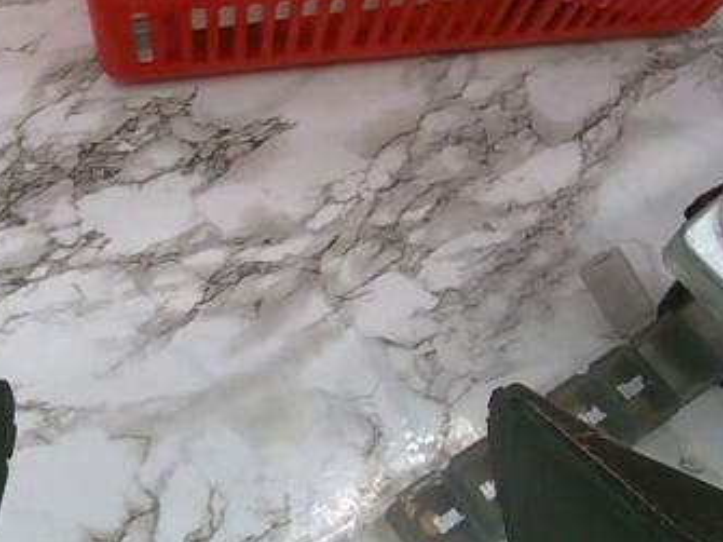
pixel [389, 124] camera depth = 47.5 cm
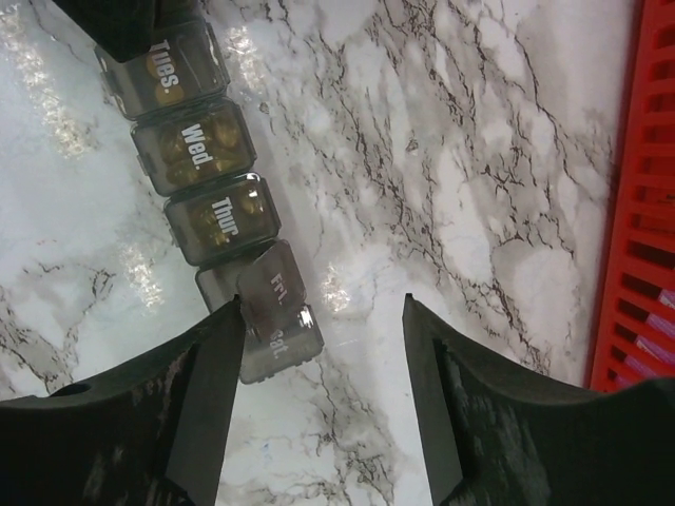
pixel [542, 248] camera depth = 22.8 cm
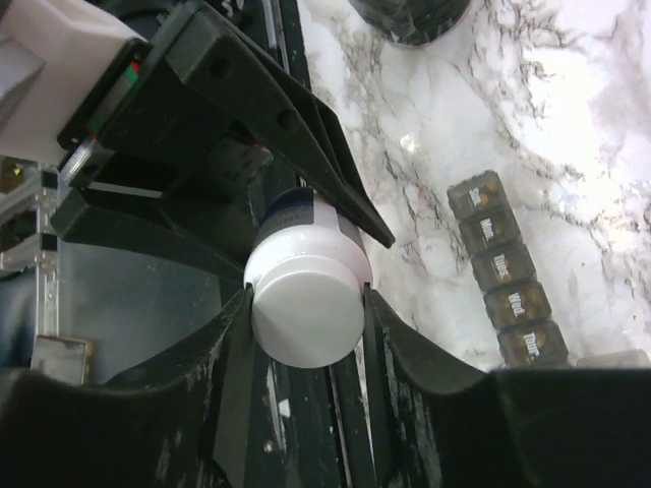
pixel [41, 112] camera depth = 12.9 cm
